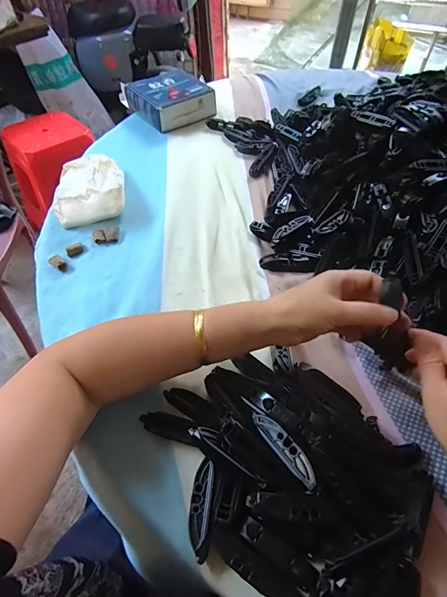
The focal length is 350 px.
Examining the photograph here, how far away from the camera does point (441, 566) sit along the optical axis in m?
0.281

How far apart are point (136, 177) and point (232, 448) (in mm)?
496

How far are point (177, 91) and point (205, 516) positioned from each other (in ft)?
2.517

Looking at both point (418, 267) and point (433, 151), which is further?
point (433, 151)

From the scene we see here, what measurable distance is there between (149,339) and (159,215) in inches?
11.53

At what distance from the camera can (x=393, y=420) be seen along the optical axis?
356mm

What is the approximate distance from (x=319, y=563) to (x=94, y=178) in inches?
22.21

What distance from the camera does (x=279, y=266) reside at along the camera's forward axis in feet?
1.549

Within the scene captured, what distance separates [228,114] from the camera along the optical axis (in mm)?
759

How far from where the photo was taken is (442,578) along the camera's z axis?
27.6cm

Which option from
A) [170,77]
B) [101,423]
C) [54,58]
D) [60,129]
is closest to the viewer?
[101,423]

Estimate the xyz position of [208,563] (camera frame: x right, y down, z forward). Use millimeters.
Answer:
(-13, 217, 287)

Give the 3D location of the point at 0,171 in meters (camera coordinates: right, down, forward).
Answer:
(-0.716, -0.409, 1.121)

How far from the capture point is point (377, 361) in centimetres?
39.3

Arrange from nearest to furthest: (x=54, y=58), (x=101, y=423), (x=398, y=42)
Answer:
1. (x=101, y=423)
2. (x=54, y=58)
3. (x=398, y=42)

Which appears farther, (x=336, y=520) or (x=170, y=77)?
(x=170, y=77)

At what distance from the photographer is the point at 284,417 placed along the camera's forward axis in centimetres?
32.2

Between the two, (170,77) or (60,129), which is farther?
(60,129)

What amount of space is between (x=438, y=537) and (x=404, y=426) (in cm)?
9.3

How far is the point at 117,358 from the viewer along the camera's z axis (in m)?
0.317

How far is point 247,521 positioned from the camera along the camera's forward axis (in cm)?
29.3

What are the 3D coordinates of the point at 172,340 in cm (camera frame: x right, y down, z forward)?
(-4.7, 3.9, 32.1)

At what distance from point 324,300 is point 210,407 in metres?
0.154
